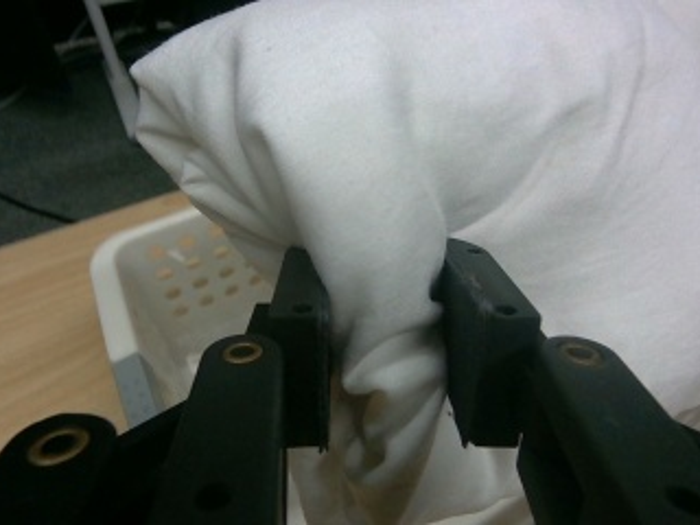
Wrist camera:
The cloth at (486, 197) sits 4.0 inches from the camera.
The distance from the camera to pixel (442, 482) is 3.5 inches.
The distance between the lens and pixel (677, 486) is 1.9 inches.
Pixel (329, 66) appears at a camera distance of 3.5 inches.
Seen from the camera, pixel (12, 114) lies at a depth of 56.6 inches.
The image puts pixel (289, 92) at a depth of 3.4 inches.
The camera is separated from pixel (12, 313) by 10.9 inches.
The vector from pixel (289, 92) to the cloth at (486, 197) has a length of 1.8 inches.
